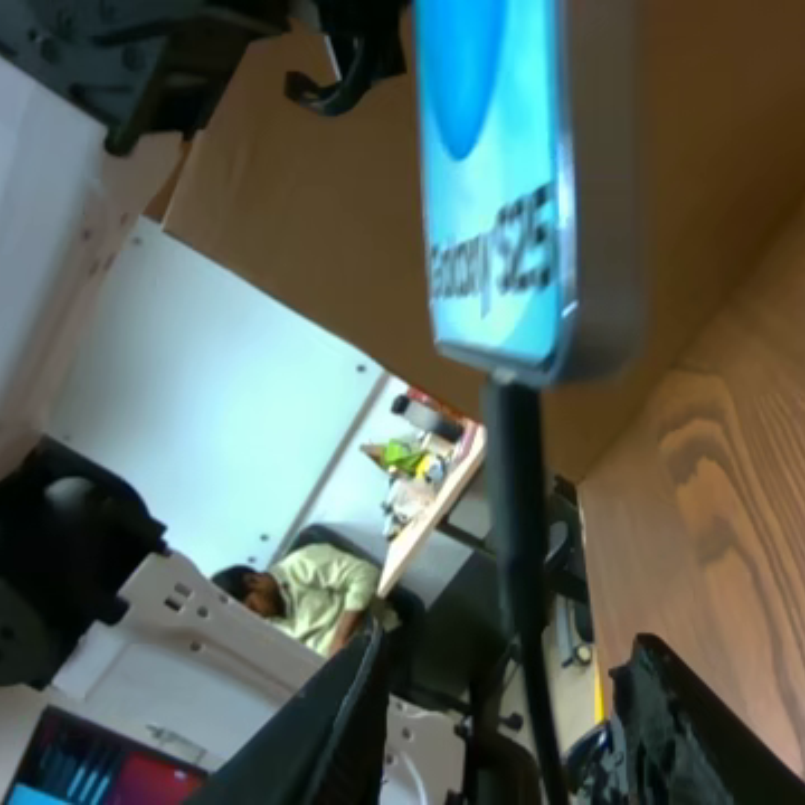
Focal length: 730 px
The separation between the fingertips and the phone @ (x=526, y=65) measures 7.1 cm.
